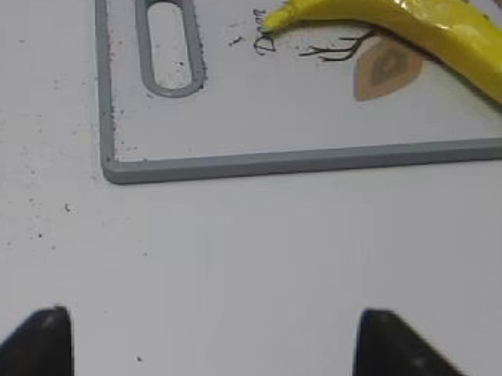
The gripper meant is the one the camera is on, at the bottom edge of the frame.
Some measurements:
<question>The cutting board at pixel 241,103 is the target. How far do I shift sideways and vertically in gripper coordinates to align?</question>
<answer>Right: 22 millimetres, down: 47 millimetres</answer>
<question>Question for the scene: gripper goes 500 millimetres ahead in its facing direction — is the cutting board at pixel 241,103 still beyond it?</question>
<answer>No</answer>
